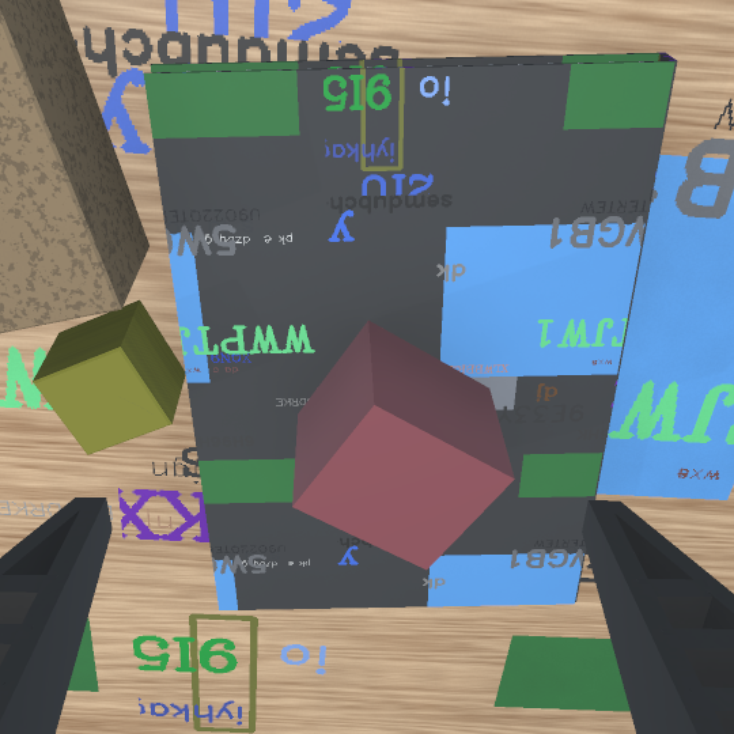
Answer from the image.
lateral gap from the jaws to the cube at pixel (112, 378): 0.070 m left
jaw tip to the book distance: 0.146 m
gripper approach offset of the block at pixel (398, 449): 0.097 m
